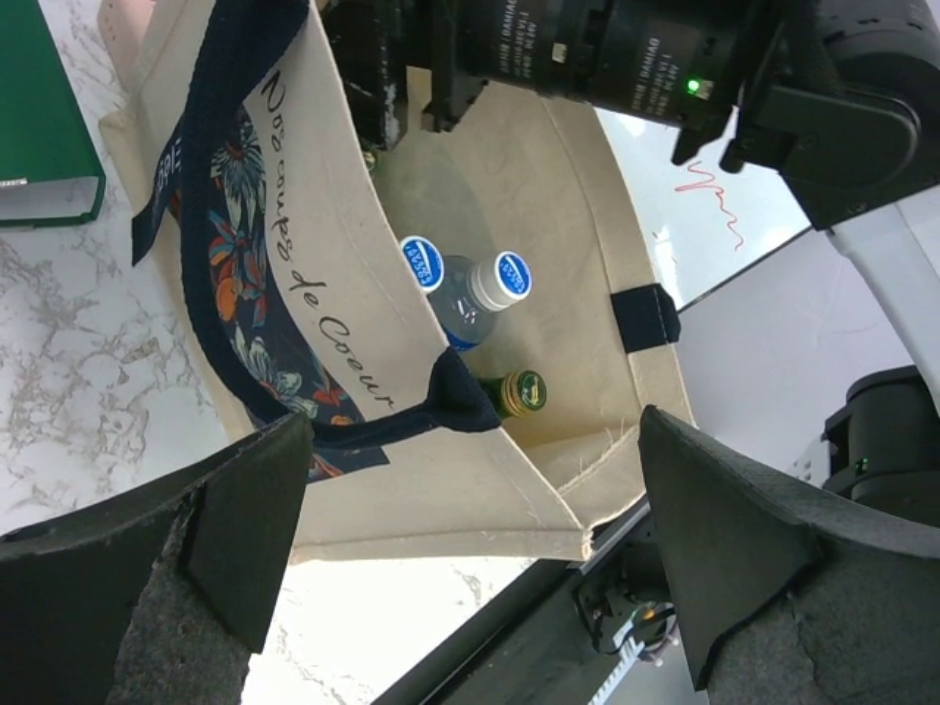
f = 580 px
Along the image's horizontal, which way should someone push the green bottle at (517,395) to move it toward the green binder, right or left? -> Left
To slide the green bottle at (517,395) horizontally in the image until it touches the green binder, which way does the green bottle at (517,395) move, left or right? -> Left
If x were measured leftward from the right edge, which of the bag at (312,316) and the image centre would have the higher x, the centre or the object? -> The object
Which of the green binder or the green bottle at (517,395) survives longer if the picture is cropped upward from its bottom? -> The green binder
